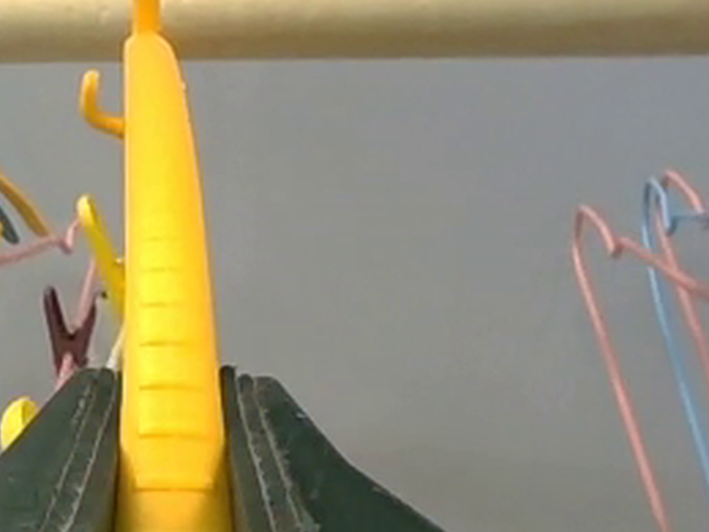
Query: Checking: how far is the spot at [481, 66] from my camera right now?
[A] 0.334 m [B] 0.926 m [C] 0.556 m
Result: C
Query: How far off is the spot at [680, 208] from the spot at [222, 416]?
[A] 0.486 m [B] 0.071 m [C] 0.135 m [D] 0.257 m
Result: A
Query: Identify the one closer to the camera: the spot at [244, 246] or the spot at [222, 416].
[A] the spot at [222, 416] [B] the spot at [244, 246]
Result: A
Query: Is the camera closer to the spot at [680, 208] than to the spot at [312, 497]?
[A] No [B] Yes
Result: A
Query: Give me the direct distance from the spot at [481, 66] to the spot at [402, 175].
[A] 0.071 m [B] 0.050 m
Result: A
